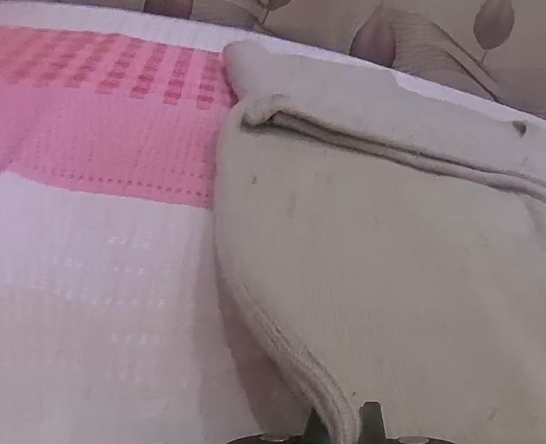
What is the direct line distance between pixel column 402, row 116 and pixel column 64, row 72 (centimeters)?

27.6 cm or so.

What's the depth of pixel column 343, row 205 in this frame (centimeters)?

It's 30.6 cm away.

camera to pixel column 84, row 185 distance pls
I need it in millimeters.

About 278 mm.

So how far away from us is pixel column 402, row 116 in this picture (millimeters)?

Pixel column 402, row 116 sits about 431 mm away.

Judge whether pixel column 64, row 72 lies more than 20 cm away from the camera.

yes

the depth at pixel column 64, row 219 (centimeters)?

Maybe 25.0 cm.

